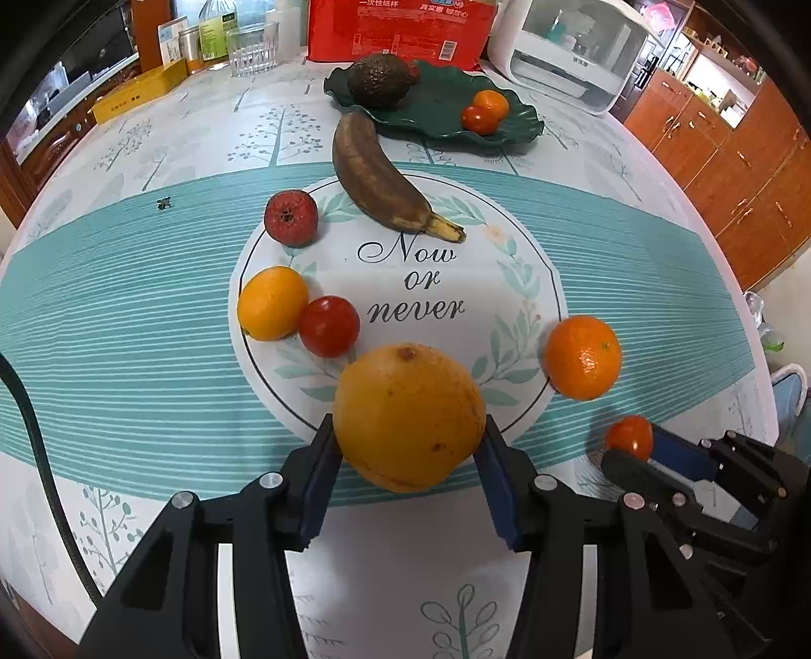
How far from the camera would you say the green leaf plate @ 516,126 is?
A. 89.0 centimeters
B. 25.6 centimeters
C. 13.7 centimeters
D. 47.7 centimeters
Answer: B. 25.6 centimeters
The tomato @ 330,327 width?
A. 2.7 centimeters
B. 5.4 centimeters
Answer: A. 2.7 centimeters
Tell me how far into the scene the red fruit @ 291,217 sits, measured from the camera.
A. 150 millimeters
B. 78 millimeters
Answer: A. 150 millimeters
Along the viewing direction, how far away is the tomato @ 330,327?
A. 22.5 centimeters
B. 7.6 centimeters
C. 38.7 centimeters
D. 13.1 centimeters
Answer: D. 13.1 centimeters
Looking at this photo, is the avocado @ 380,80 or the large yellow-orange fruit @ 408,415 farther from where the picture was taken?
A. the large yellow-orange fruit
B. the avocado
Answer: B. the avocado
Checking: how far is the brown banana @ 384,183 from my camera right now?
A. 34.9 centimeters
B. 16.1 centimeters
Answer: B. 16.1 centimeters
